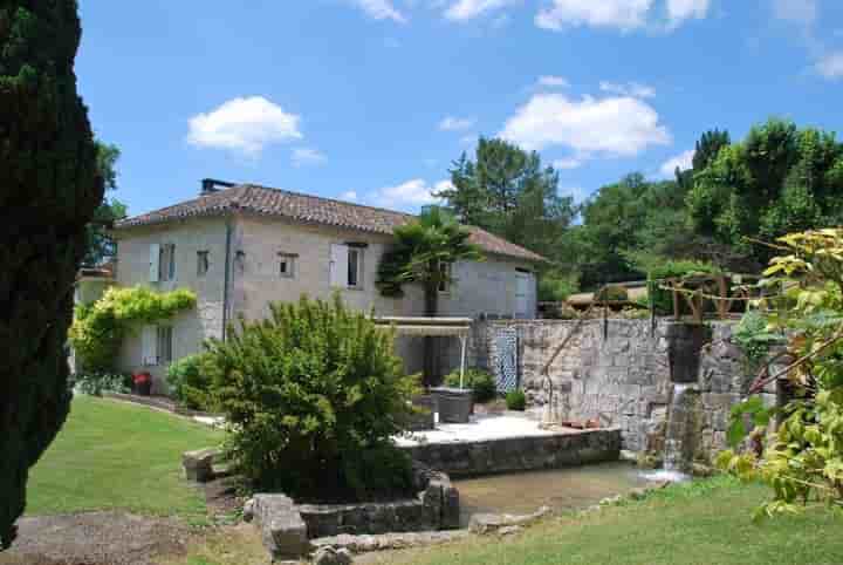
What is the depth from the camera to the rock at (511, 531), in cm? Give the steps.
Opposite edges: (497, 532), (523, 528)
Physical size across the line of sight ≈ 29.6 cm
Apparent size = √((523 - 497)² + (532 - 528)²) = 26 px
Focal length ≈ 700 px
Depth = focal length × physical size / apparent size = 700 × 29.6 / 26 = 796.9 cm
